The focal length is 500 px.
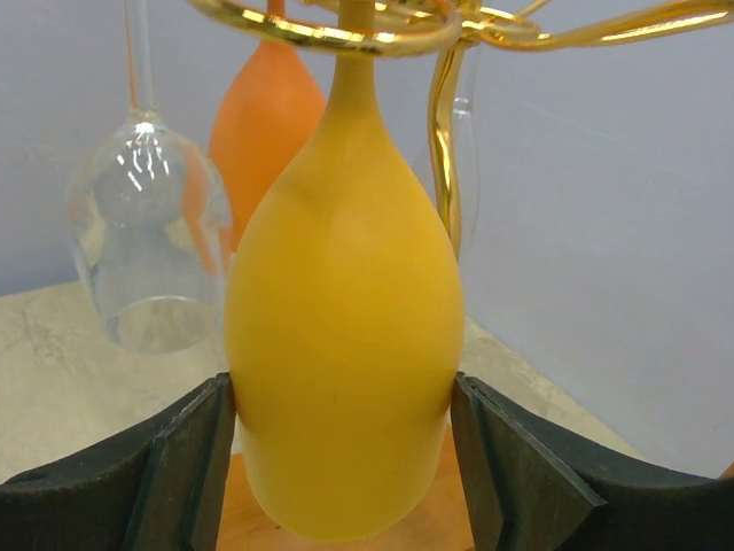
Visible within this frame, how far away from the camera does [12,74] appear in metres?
0.416

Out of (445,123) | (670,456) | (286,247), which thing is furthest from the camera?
(670,456)

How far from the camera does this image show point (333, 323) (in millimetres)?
112

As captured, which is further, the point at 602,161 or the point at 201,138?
the point at 201,138

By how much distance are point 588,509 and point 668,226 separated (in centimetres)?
41.3

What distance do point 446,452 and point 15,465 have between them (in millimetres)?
315

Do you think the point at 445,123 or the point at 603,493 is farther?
the point at 445,123

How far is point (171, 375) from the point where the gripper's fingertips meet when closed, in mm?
334

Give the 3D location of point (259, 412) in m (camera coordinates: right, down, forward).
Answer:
(-0.028, 0.036, 0.129)

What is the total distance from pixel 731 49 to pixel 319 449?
0.409m

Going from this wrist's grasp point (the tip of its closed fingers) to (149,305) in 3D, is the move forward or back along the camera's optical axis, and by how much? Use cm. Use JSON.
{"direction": "forward", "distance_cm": 6.6}

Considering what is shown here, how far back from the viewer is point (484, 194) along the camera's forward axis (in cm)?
54.2

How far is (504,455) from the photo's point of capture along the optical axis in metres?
0.098

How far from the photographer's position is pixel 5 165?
447 mm

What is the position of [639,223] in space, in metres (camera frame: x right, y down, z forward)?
(0.230, -0.044, 0.426)

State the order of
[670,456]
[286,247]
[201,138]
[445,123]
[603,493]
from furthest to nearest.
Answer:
[201,138], [670,456], [445,123], [286,247], [603,493]

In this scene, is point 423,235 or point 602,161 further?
point 602,161

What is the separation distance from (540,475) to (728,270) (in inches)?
15.42

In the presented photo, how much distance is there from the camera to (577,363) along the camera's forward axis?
19.36 inches

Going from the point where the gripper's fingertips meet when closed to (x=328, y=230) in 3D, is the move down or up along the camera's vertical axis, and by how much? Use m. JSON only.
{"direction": "up", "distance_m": 0.047}

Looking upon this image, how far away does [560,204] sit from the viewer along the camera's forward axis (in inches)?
18.79

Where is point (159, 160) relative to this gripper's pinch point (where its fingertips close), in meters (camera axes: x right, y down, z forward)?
(-0.076, -0.083, 0.049)

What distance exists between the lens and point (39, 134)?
1.483 ft

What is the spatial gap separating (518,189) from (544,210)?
0.035 m

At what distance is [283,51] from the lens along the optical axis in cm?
25.8

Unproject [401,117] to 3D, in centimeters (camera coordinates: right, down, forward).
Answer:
(4.2, -19.3, 61.3)

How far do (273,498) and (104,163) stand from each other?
140 millimetres
